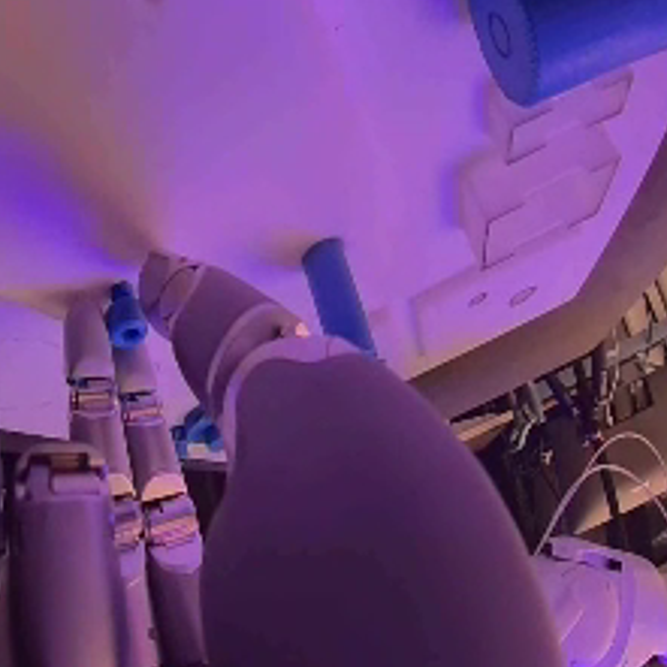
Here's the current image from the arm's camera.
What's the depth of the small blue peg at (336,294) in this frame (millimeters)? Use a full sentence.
The distance from the camera to the small blue peg at (336,294) is 143 millimetres.
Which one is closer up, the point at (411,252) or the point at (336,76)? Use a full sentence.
Between the point at (411,252) and the point at (336,76), the one more in the foreground is the point at (336,76).
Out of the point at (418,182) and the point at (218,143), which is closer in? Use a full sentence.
Checking the point at (418,182) against the point at (218,143), the one with less depth is the point at (218,143).
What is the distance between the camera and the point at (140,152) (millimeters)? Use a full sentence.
In this image, the depth of the point at (140,152) is roughly 101 millimetres.
